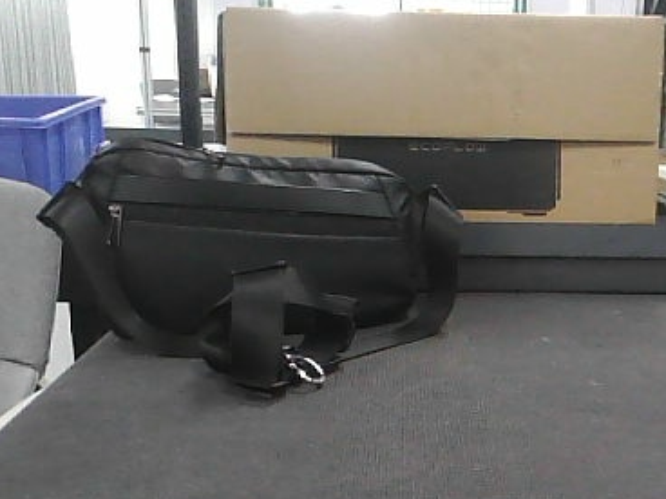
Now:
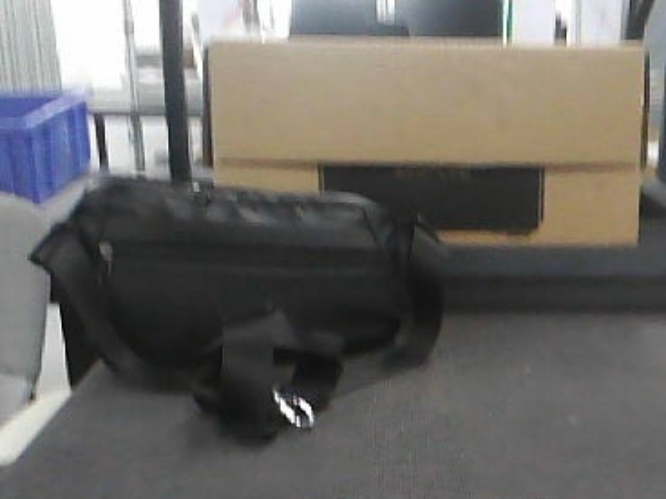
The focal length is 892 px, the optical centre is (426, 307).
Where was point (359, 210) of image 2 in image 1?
[373, 177]
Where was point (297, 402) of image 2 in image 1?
[308, 361]
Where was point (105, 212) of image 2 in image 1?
[116, 172]
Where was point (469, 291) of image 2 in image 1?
[484, 270]
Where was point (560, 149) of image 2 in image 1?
[577, 123]
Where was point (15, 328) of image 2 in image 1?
[23, 313]
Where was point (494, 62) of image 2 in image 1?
[510, 31]
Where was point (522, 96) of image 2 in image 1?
[539, 71]
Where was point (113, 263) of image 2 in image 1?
[122, 223]
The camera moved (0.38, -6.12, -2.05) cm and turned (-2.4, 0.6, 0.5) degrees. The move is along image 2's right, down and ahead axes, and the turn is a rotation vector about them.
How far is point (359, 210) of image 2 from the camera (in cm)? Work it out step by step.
In image 1: (373, 177)
Lens distortion: small
Corrected for the turn = (373, 177) rotated by (2.4, -0.6, -0.5) degrees = (362, 139)
Shift in y = 139 - 210 = -71 px
Pixels from centre = 139 - 307 = -168 px
Depth = (focal length · move down - pixels from centre · move ahead) / shift = (892 · (-6.12) - (-168) · (-2.05)) / (-71) = (-5459.04 - 344.4) / (-71) = -5803.44 / (-71) = 81.7 cm
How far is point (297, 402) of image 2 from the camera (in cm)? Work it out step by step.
In image 1: (308, 361)
Lens distortion: small
Corrected for the turn = (308, 361) rotated by (2.4, -0.6, -0.5) degrees = (299, 325)
Shift in y = 325 - 402 = -77 px
Pixels from centre = 325 - 307 = 18 px
Depth = (focal length · move down - pixels from centre · move ahead) / shift = (892 · (-6.12) - 18 · (-2.05)) / (-77) = (-5459.04 - (-36.9)) / (-77) = -5422.14 / (-77) = 70.4 cm
